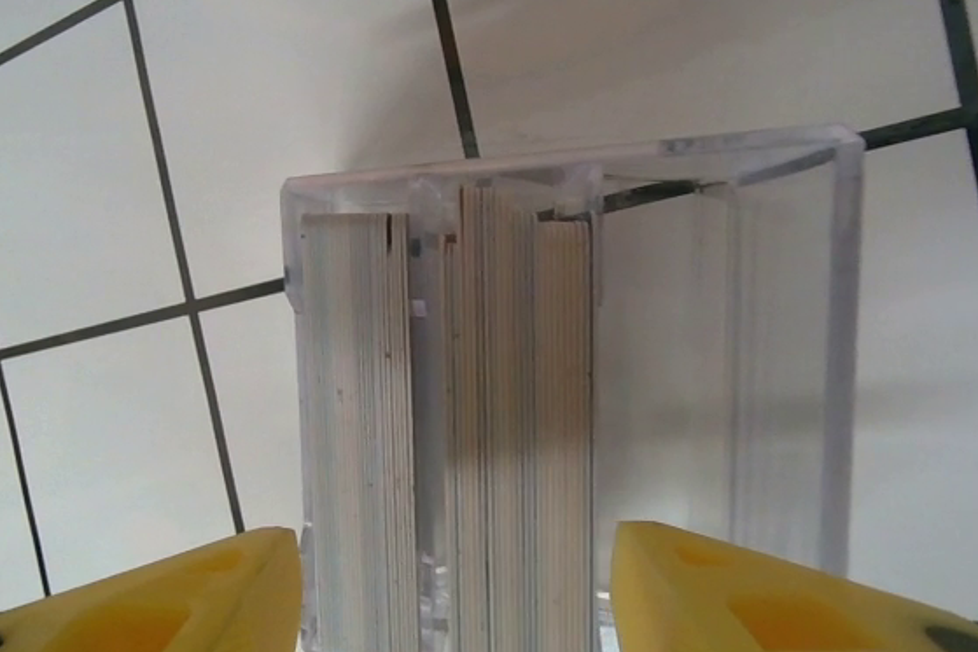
Query: Is the tray at pixel [791, 353] left or right of the robot hand?
Result: right
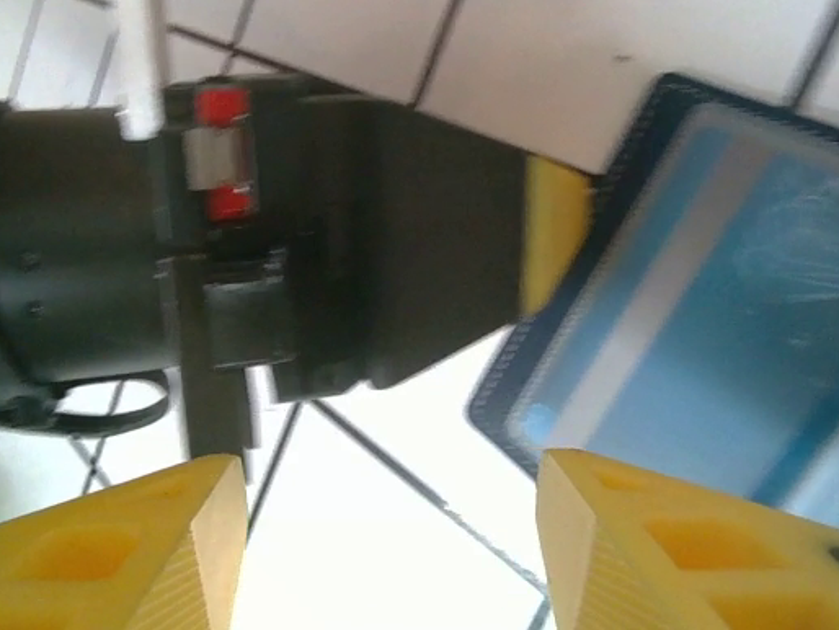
Query: Is the wallet at pixel [736, 323] left or right of the robot hand?
Result: right
